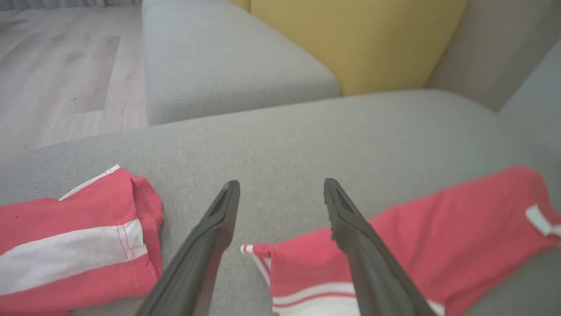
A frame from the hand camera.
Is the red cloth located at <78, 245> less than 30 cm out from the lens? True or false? True
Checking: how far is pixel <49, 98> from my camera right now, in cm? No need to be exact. 102 cm
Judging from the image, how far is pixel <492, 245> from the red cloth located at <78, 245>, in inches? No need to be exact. 16 in
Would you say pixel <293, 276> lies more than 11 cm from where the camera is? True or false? True
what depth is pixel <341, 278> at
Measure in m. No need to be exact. 0.19 m
